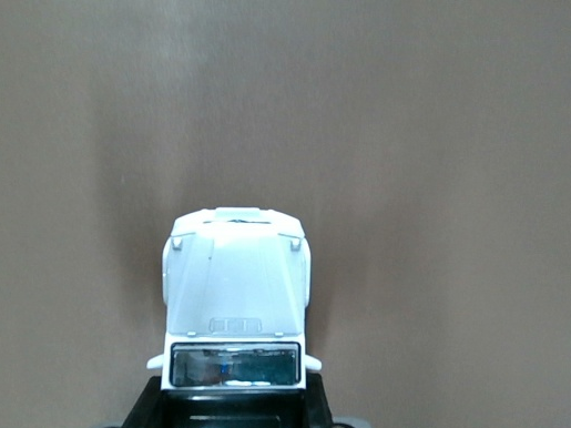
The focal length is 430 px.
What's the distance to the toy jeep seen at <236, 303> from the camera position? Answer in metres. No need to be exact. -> I'd estimate 0.13 m.
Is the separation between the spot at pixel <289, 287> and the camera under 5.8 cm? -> No
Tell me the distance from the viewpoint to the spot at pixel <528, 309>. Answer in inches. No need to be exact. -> Around 7 in.
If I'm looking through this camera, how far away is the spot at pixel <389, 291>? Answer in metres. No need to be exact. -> Its depth is about 0.17 m.
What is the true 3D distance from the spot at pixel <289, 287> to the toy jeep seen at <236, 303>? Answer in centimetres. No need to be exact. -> roughly 2 cm
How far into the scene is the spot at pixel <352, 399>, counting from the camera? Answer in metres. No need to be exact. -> Somewhere near 0.18 m.
